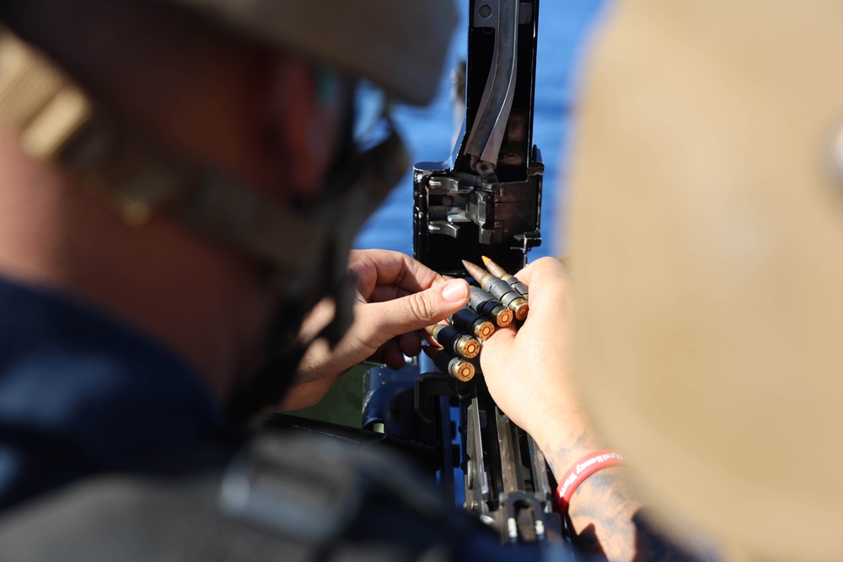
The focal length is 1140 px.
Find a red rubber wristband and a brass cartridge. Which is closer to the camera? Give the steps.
Red rubber wristband: at (583, 473), depth ≈ 55.3 cm
Brass cartridge: at (499, 290), depth ≈ 68.5 cm
Comparison: 55.3 < 68.5
Closer: red rubber wristband
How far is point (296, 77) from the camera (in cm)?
38.5
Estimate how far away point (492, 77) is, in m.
0.740
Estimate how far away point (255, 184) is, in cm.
39.5
